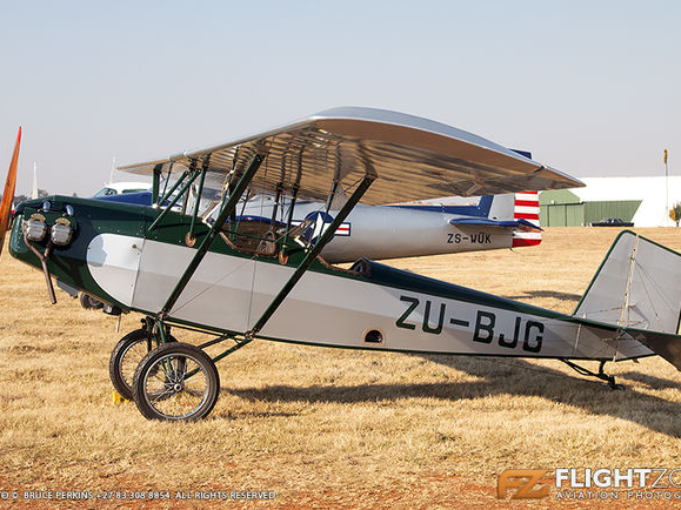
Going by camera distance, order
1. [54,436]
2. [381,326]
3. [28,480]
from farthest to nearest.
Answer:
[381,326], [54,436], [28,480]

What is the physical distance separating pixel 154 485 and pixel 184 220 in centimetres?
262

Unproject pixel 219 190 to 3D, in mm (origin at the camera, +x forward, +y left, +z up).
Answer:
(7771, 1364, 723)

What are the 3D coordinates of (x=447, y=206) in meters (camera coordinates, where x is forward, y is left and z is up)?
(15.17, -2.37, 1.08)

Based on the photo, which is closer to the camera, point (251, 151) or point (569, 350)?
point (251, 151)

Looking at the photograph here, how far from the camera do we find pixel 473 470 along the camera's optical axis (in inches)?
188

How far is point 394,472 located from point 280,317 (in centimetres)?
207

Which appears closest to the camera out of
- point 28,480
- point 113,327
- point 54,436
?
point 28,480

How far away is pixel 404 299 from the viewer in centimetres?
666

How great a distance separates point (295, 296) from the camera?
635 cm

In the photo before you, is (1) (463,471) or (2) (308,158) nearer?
(1) (463,471)

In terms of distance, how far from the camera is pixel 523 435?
5518 millimetres

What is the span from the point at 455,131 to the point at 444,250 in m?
10.4

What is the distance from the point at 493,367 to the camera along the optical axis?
8271mm

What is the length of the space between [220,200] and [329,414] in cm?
228

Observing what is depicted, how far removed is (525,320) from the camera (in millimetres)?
6895

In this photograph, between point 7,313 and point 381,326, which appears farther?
point 7,313

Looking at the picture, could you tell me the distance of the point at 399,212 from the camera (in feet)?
45.9

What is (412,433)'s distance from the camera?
221 inches

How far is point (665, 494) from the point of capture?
14.3ft

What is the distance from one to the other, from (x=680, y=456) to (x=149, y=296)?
443 centimetres

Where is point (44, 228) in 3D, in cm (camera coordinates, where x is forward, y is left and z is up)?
(582, 249, 22)

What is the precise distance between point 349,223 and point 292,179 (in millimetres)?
6895
